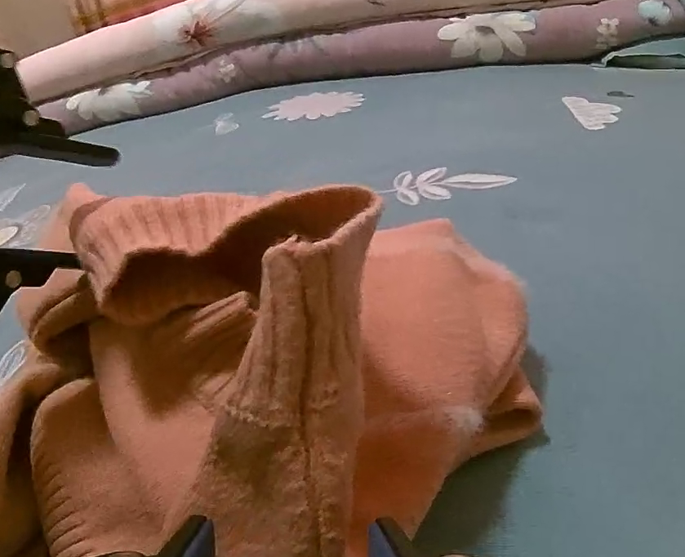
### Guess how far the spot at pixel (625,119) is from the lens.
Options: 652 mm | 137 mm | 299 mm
652 mm

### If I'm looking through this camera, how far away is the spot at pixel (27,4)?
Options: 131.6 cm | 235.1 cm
235.1 cm

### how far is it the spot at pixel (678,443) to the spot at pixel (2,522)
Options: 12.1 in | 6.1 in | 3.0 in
12.1 in

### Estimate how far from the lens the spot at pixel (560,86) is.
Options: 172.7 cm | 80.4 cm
80.4 cm

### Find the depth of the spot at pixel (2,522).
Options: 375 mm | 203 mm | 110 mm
203 mm

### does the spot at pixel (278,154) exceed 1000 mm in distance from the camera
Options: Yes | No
No

